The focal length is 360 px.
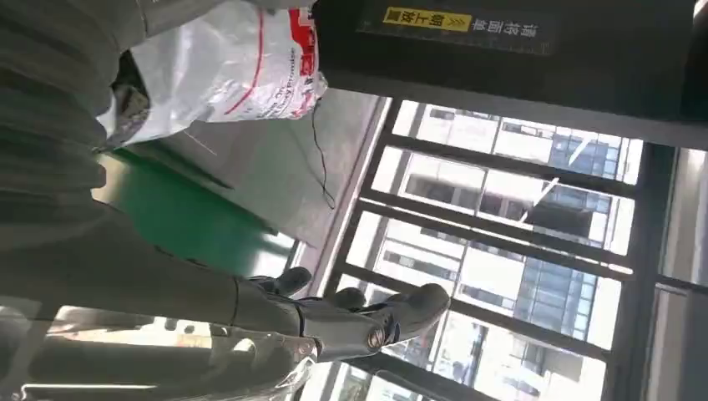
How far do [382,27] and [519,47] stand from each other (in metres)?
0.143

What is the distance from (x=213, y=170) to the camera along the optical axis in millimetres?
364

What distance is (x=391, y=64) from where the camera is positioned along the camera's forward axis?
0.375 m

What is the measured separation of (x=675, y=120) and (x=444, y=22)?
220 mm

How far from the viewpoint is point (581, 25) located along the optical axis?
326 mm

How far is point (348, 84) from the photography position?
0.407 m

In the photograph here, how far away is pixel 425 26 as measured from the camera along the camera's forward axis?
376mm

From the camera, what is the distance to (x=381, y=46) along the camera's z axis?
38.6 centimetres

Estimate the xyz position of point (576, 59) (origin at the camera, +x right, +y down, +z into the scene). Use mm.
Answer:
(198, -128, 320)

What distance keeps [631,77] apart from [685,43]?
0.047 metres

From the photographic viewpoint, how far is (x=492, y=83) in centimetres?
33.7

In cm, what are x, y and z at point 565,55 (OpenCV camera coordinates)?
(19.1, -13.3, 32.4)

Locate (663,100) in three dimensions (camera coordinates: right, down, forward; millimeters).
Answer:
(252, -84, 292)

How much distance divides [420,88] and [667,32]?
210 mm

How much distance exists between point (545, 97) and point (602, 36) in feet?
0.242

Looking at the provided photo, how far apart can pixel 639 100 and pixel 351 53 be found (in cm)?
27.1

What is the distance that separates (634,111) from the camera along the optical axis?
297 millimetres

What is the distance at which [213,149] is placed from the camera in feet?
1.164
